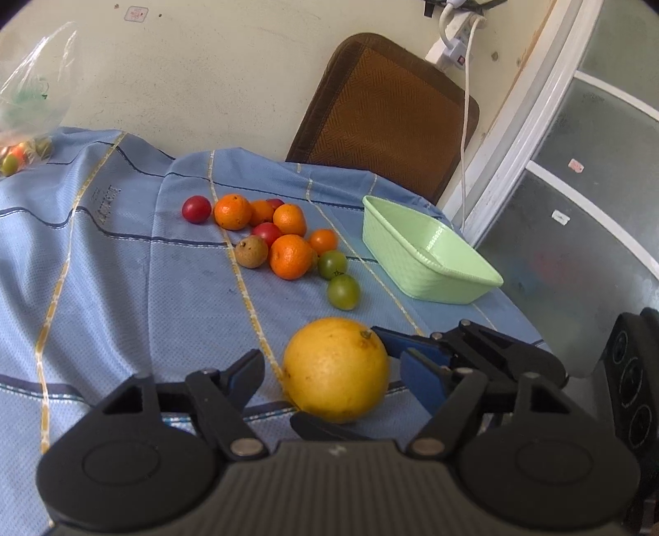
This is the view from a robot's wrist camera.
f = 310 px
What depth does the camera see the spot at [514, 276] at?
58.9 cm.
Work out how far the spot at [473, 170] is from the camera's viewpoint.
64.7 cm.
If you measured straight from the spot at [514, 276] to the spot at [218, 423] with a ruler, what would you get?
66.9 cm.
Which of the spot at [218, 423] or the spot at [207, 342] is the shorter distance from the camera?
The spot at [218, 423].
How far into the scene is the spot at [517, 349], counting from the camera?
16.8 cm.
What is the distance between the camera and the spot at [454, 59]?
39.0 cm.
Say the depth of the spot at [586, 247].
44.1 cm.
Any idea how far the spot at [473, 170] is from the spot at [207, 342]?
69.4 cm.
